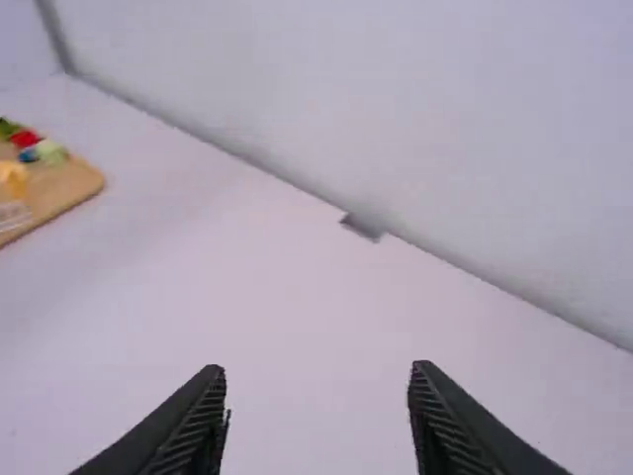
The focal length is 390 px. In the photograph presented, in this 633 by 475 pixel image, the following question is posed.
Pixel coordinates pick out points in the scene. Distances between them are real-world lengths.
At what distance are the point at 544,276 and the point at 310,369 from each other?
333mm

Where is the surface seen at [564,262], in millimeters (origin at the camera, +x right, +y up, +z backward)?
(310, -26, -483)

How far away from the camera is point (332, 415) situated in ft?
1.278

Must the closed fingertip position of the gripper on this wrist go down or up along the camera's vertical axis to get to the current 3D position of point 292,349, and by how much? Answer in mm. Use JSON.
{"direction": "down", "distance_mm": 86}

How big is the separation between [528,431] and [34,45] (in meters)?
1.017

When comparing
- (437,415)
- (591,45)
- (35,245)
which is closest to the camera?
(437,415)

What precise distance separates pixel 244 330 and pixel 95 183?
0.349 meters

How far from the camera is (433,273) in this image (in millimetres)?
534

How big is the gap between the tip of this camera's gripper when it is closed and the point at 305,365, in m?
0.344

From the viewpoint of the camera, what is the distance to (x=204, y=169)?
64.3 centimetres

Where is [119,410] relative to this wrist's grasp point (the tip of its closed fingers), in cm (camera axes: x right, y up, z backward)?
(-19.4, -12.8, -27.8)

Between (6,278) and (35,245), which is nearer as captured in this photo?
(6,278)

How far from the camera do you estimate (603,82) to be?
36.3 centimetres

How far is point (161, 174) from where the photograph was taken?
624mm

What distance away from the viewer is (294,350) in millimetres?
434

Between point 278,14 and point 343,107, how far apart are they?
0.145m

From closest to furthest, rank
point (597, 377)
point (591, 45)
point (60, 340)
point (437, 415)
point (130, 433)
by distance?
point (130, 433) → point (437, 415) → point (591, 45) → point (60, 340) → point (597, 377)

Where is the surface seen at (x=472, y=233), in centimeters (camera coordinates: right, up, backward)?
(21.2, 1.3, -53.1)

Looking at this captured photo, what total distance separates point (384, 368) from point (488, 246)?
0.758 feet

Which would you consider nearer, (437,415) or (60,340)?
(437,415)

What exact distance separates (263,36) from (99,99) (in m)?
0.427

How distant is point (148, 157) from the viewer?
0.649m

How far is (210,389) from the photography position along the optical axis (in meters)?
0.092

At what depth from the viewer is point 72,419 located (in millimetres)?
364

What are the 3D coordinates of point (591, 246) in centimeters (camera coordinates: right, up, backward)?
(32.4, -0.6, -45.4)

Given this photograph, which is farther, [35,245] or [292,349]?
[35,245]

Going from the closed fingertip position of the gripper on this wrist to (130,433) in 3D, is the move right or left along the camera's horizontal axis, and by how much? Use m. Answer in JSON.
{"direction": "left", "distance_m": 0.031}
